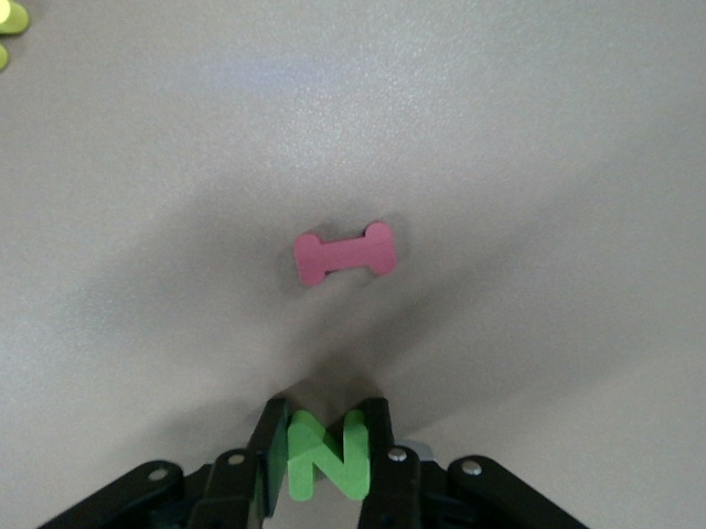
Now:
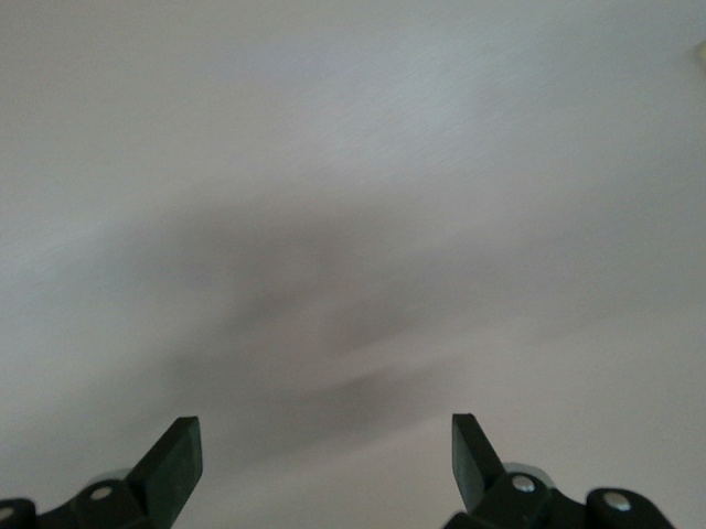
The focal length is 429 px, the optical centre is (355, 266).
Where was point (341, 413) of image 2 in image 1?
out of view
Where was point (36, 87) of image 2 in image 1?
out of view
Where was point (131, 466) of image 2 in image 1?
on the gripper
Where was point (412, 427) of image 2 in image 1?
out of view
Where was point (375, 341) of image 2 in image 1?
out of view
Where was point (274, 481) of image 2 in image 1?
out of view
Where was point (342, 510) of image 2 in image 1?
out of view
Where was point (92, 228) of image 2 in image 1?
out of view
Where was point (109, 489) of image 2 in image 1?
on the gripper
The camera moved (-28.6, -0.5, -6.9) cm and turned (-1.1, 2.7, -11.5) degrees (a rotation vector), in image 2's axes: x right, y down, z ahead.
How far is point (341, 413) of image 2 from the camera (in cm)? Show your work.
Match in image 1: out of view, so can't triangulate
Estimated depth ≈ 22.1 cm
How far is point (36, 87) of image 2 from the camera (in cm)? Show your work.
Match in image 1: out of view, so can't triangulate
Estimated depth ≈ 18.3 cm
